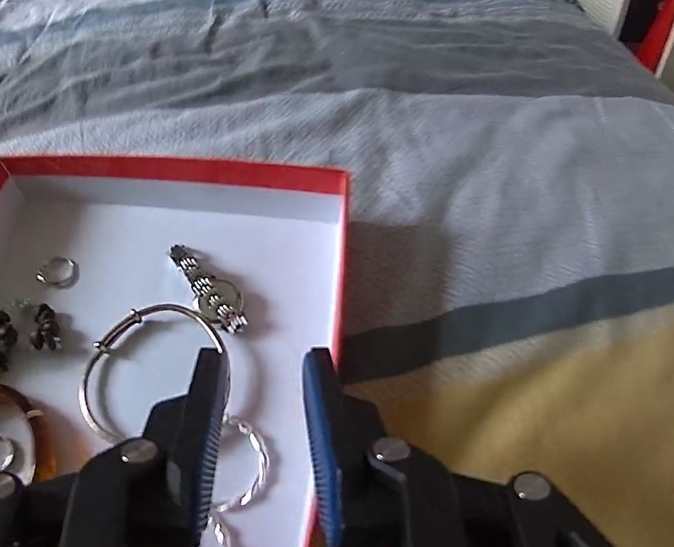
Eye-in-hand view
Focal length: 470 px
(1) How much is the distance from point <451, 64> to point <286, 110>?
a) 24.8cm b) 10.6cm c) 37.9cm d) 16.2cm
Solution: d
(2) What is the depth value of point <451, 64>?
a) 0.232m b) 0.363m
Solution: b
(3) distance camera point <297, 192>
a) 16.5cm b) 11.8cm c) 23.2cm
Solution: c
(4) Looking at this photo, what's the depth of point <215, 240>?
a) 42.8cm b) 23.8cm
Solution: b
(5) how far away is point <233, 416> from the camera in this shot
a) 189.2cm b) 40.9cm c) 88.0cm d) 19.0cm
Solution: d
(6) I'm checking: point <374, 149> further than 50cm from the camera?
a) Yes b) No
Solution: b
